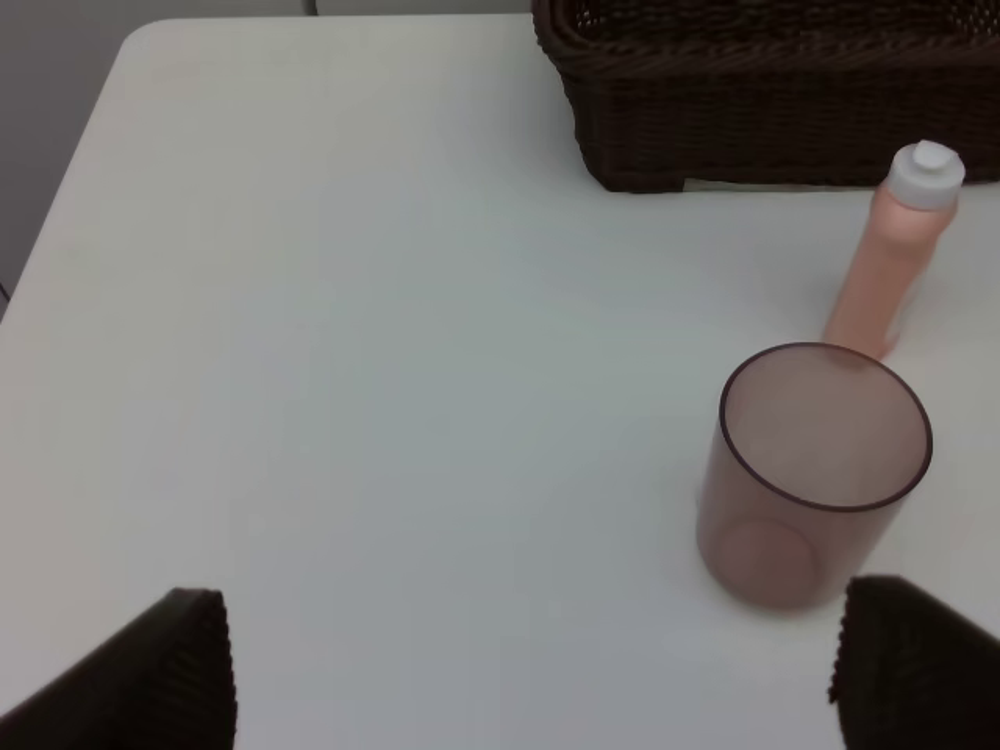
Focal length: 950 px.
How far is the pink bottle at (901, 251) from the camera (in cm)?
39.8
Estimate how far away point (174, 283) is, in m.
0.515
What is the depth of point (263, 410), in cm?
45.7
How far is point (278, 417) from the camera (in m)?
0.454
